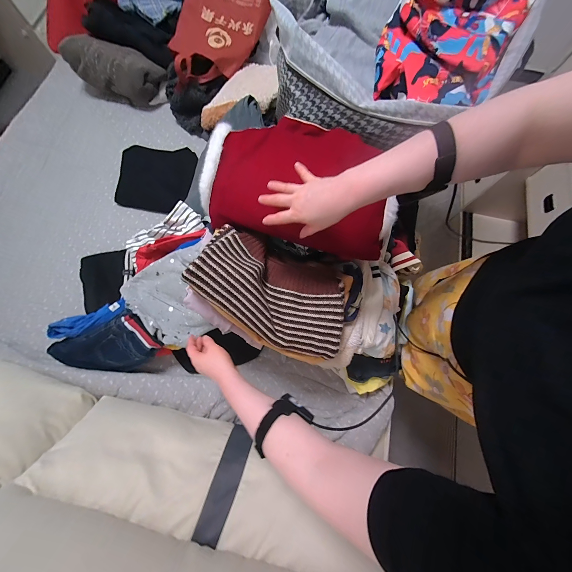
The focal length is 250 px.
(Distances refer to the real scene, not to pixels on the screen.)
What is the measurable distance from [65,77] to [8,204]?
69.0 cm

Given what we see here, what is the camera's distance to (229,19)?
990mm

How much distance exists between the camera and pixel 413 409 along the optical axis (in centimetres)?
121.9

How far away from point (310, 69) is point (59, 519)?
1.052 m

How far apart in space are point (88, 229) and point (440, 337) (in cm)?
124.6

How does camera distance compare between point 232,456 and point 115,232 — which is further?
point 115,232

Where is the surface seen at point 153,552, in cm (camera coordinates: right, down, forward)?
(-26.3, 52.9, 49.2)

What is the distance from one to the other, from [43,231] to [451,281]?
56.05 inches

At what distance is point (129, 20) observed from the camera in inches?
39.87

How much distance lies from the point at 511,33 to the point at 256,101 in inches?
26.70

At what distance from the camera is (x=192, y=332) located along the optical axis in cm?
71.7

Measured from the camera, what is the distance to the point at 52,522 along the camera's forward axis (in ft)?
1.610

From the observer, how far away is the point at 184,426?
720 mm

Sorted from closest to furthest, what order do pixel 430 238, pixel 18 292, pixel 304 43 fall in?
pixel 304 43, pixel 18 292, pixel 430 238

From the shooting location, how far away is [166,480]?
1.941 ft

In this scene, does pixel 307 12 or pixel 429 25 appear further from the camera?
pixel 307 12

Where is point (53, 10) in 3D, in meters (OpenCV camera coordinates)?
(-1.085, -1.287, 1.160)

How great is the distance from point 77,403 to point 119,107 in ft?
4.101

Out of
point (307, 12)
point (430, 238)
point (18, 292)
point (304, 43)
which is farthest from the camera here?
point (430, 238)

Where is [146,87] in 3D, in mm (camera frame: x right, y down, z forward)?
(-592, -845, 1058)

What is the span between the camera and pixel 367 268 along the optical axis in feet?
2.143

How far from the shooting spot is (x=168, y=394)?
2.608 feet

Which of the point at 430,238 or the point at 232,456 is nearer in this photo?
the point at 232,456
